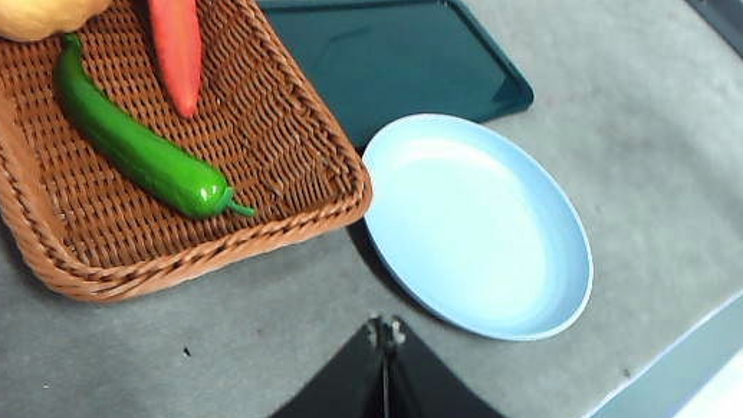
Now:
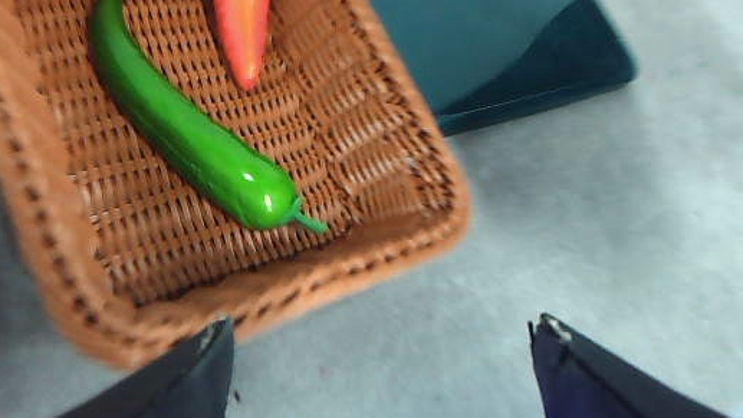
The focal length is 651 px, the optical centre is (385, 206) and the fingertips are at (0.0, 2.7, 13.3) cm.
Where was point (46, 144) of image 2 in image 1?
[22, 156]
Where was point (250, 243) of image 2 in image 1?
[192, 230]
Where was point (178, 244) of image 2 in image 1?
[132, 234]
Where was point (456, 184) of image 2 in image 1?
[359, 171]
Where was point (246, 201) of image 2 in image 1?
[185, 193]
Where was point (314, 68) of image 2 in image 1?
[242, 98]
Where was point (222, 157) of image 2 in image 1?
[164, 160]
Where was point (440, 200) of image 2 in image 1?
[347, 185]
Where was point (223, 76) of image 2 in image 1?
[167, 109]
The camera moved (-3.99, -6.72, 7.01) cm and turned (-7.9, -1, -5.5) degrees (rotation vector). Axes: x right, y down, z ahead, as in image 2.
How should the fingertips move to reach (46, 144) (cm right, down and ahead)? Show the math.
In image 1: (22, 156)
Lens distortion: small
Corrected for the turn = (22, 156) rotated by (7.9, 1, 5.5) degrees = (39, 30)
Shift in y = 30 - 144 = -114 px
Pixels from centre = 30 - 206 = -176 px
Depth = (focal length · move down - pixels from centre · move ahead) / shift = (651 · (-6.72) - (-176) · 7.01) / (-114) = (-4374.72 - (-1233.76)) / (-114) = -3140.96 / (-114) = 27.6 cm
Right of the camera = (x - centre x) · depth / focal length = (46 - 385) · 27.6 / 651 = -14.4 cm
Down from the camera = (y - centre y) · depth / focal length = (144 - 206) · 27.6 / 651 = -2.6 cm
From the fingertips = (right, down, depth) - fingertips = (-14.4, -2.6, 27.6) - (0.0, 2.7, 13.3) = (-14.4, -5.3, 14.3) cm
Between the fingers? no
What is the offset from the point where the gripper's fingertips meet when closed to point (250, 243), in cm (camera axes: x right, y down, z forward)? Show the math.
In image 1: (192, 230)
Lens distortion: small
Corrected for the turn = (192, 230) rotated by (7.9, 1, 5.5) degrees = (206, 122)
Shift in y = 122 - 243 = -121 px
Pixels from centre = 122 - 206 = -84 px
Depth = (focal length · move down - pixels from centre · move ahead) / shift = (651 · (-6.72) - (-84) · 7.01) / (-121) = (-4374.72 - (-588.84)) / (-121) = -3785.88 / (-121) = 31.3 cm
Right of the camera = (x - centre x) · depth / focal length = (250 - 385) · 31.3 / 651 = -6.5 cm
Down from the camera = (y - centre y) · depth / focal length = (243 - 206) · 31.3 / 651 = 1.8 cm
From the fingertips = (right, down, depth) - fingertips = (-6.5, 1.8, 31.3) - (0.0, 2.7, 13.3) = (-6.5, -0.9, 18.0) cm
Between the fingers? no
